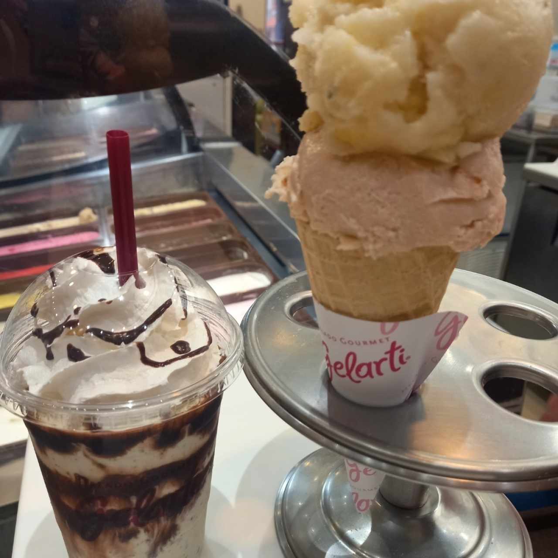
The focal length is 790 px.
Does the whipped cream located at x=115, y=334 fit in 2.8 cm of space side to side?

no

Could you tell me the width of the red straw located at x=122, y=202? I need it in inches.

roughly 0.3 in

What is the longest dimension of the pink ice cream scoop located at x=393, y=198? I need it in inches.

roughly 3.2 in

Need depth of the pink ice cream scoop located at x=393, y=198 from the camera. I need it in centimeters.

roughly 26.9 cm

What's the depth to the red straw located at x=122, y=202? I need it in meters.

roughly 0.295 m

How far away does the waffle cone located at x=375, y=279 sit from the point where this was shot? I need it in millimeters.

roughly 293 mm

